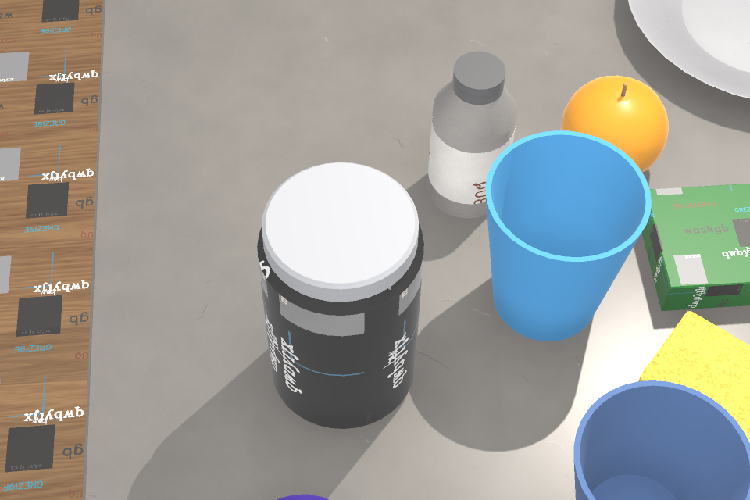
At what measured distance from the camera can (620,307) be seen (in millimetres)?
741

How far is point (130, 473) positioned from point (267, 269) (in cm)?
15.9

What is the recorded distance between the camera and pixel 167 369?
0.71 meters

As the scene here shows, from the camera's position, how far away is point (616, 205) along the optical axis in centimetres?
69.7

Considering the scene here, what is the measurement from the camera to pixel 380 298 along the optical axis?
59.1cm

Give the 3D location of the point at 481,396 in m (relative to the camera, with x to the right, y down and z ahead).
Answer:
(0.061, 0.084, 0.705)

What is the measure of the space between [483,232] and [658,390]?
18.8 cm

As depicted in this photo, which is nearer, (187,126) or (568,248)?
(568,248)

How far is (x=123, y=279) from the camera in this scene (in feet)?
2.46

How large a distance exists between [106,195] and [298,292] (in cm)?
24.4

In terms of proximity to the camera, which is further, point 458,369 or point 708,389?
point 458,369

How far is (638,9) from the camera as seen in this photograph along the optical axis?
33.76 inches

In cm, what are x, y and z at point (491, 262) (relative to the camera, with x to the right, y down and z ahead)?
(6.7, 0.7, 70.4)

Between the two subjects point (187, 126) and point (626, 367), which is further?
point (187, 126)

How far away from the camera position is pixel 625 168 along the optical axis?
26.69 inches

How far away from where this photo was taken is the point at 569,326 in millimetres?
711

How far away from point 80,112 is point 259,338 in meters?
0.98
